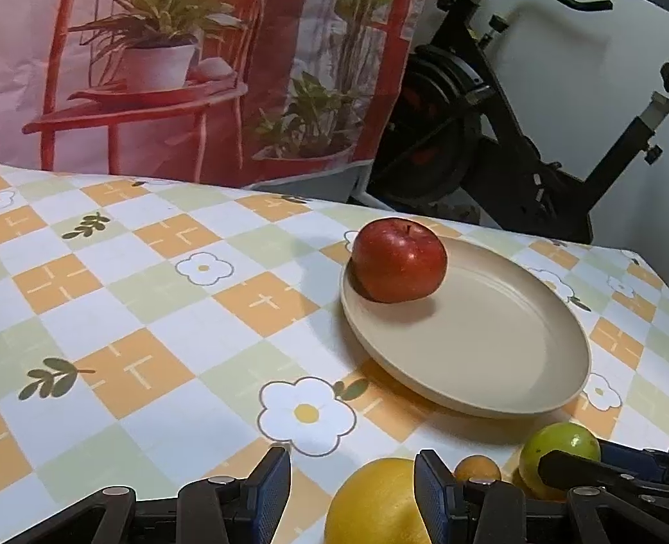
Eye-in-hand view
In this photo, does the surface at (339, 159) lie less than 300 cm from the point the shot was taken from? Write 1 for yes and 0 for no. 1
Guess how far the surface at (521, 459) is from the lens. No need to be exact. 23 cm
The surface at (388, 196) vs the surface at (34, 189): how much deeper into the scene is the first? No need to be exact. 110 cm
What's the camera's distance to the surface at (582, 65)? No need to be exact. 123 cm
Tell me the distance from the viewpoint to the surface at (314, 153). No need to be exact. 119 cm
